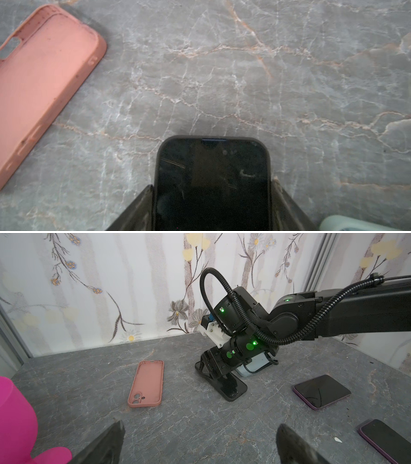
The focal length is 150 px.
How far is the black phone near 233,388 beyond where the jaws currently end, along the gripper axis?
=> 0.241 m
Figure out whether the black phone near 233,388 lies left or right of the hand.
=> right
